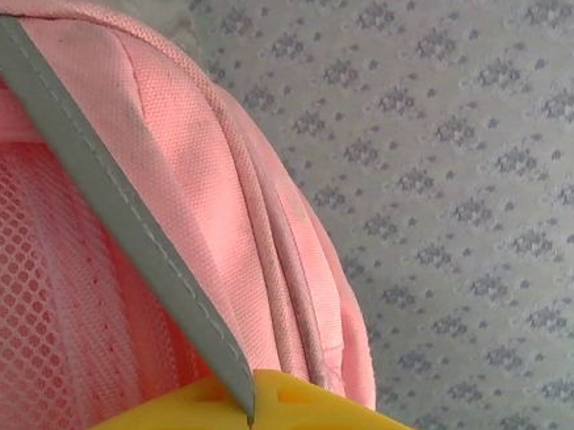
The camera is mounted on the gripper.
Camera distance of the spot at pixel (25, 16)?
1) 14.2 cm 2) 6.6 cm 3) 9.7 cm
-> 3
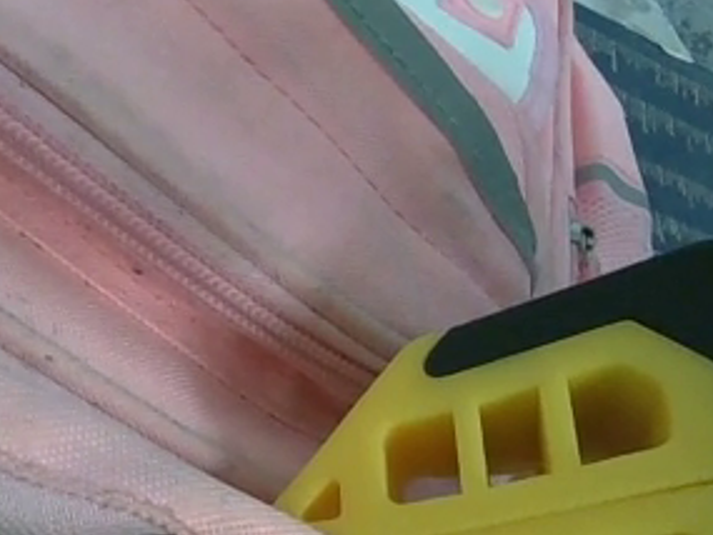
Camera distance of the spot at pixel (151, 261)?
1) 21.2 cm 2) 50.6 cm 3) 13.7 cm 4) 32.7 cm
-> 3
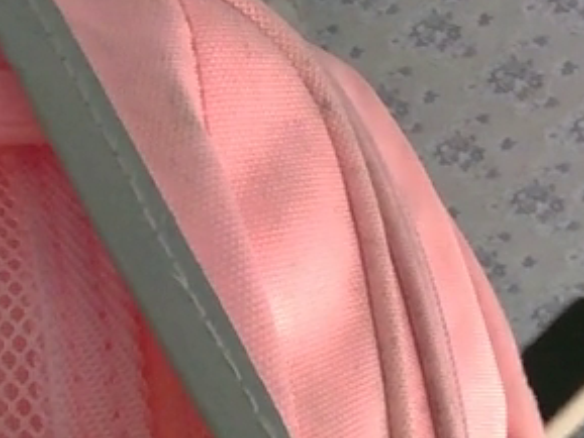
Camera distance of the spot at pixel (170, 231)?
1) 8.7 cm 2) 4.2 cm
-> 1
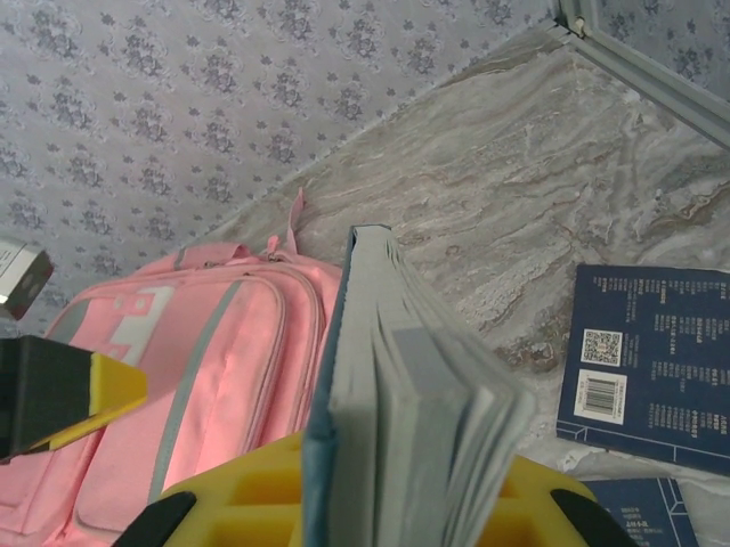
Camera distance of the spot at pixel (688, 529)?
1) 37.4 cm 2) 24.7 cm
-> 2
